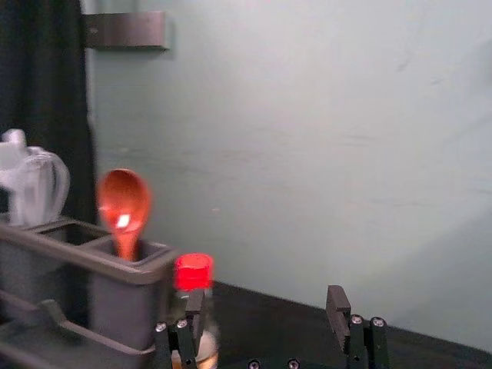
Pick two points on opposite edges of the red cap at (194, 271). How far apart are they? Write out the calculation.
True span ≈ 3.1 cm
Opposite edges: (176, 271), (212, 272)
Span in pixels = √((212 - 176)² + (272 - 271)²) = 36 px
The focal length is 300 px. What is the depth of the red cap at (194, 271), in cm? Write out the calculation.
Distance from the camera = focal length × true span / span in pixels = 300 × 3.1 / 36 = 25.8 cm
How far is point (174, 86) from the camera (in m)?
0.839
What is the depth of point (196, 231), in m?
0.902
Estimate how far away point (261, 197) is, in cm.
81.7
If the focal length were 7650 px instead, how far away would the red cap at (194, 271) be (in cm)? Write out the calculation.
Distance from the camera = focal length × true span / span in pixels = 7650 × 3.1 / 36 = 658.8 cm
